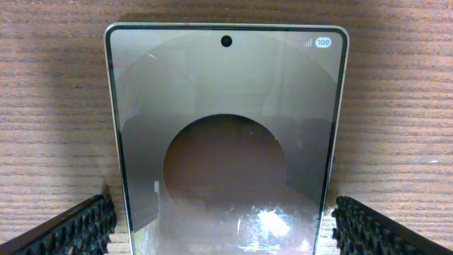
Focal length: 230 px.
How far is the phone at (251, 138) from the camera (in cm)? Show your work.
Physical size ≈ 7.8 cm
Endpoints: (116, 138), (335, 138)
Size in pixels = 335 − 116 = 219 px
Depth = focal length × physical size ÷ size in pixels = 230 × 7.8 ÷ 219 = 8.2 cm
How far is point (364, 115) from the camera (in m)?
0.09
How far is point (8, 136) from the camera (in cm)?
8.8
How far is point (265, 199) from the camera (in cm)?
9.1
